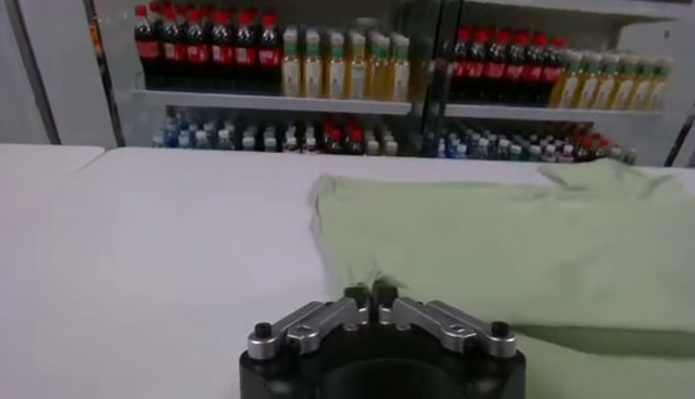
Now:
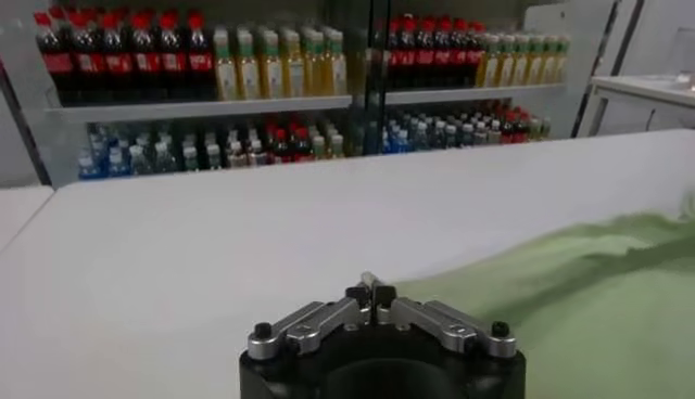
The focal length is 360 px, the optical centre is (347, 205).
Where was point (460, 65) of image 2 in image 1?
[534, 82]
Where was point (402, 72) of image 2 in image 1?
[467, 83]
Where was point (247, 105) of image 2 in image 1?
[306, 103]
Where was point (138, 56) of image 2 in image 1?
[214, 48]
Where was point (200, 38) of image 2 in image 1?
[270, 35]
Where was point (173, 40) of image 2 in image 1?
[246, 36]
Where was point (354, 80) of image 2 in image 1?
[415, 88]
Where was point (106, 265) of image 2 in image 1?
[119, 217]
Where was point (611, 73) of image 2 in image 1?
out of view
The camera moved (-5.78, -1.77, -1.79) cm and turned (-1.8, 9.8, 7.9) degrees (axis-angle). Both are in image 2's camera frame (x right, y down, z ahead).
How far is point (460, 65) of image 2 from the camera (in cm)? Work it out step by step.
Same point in image 1: (534, 82)
Lens distortion: small
Corrected for the turn = (534, 82) rotated by (1.8, -9.8, -7.9) degrees = (446, 59)
Disparity in x = 446 - 460 = -14 px
Pixels from centre = 446 - 347 = 99 px
Depth = (focal length * move right - pixels from centre * move ahead) / disparity = (360 * (-5.78) - 99 * (-1.79)) / (-14) = (-2080.8 - (-177.21)) / (-14) = -1903.59 / (-14) = 136.0 cm
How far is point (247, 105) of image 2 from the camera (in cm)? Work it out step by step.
Same point in image 1: (306, 103)
Lens distortion: small
Corrected for the turn = (306, 103) rotated by (1.8, -9.8, -7.9) degrees = (226, 98)
Disparity in x = 226 - 247 = -21 px
Pixels from centre = 226 - 347 = -121 px
Depth = (focal length * move right - pixels from centre * move ahead) / disparity = (360 * (-5.78) - (-121) * (-1.79)) / (-21) = (-2080.8 - 216.59) / (-21) = -2297.39 / (-21) = 109.4 cm
